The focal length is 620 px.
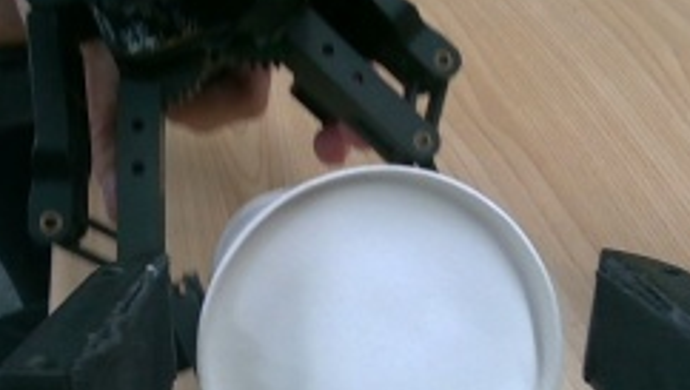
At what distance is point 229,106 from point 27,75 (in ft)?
0.986

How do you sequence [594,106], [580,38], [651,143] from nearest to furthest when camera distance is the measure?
[651,143], [594,106], [580,38]

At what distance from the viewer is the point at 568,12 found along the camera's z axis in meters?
0.379

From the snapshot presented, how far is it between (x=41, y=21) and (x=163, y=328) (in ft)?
0.322

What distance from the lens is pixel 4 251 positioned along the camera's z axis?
1.600ft

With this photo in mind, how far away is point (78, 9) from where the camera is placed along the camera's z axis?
0.150 metres

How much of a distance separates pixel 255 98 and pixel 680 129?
21.8cm

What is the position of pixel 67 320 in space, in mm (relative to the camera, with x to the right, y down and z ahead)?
(-34, 15, 74)

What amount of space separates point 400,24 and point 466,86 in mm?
180

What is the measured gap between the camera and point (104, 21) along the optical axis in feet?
0.478

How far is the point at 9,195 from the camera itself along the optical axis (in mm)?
436

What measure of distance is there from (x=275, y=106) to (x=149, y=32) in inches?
7.79

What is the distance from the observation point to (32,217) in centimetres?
14.3

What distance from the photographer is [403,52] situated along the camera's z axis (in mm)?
169

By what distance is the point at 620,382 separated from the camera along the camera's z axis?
0.085 m

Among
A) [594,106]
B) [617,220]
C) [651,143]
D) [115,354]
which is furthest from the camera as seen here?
[594,106]

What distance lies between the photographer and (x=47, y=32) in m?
0.148

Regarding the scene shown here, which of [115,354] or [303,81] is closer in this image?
[115,354]

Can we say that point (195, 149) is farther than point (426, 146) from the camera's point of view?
Yes

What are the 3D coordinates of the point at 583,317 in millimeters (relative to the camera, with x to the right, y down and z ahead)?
(91, 47, 236)

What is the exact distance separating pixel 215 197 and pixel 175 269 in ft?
0.143

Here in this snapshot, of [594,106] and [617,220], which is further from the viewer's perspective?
[594,106]

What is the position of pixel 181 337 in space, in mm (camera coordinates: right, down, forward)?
(-40, 34, 146)
